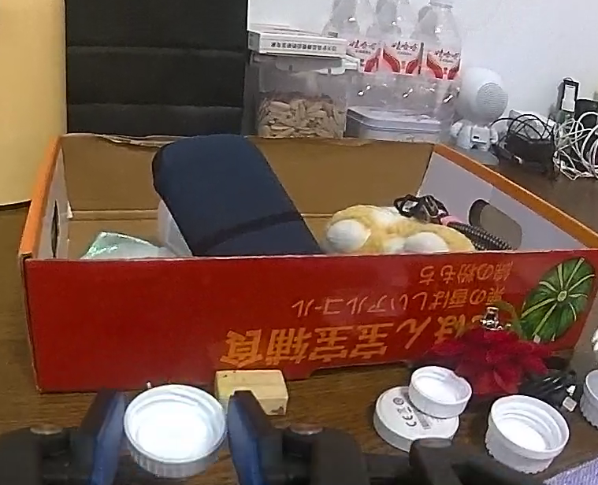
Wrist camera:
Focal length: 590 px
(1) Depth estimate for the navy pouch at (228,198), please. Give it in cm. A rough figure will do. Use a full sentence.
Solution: Measured from the camera, the navy pouch at (228,198) is 31 centimeters away.
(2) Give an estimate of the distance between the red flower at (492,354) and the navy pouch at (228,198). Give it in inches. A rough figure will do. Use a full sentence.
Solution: As the crow flies, the red flower at (492,354) to the navy pouch at (228,198) is 6 inches.
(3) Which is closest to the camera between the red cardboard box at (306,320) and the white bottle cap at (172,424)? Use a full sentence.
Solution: Out of the red cardboard box at (306,320) and the white bottle cap at (172,424), closest to the camera is the white bottle cap.
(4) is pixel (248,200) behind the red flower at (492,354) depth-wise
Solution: Yes
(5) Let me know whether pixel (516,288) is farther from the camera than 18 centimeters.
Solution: Yes
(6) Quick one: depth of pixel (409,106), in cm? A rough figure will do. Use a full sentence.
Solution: Pixel (409,106) is at a depth of 74 centimeters.
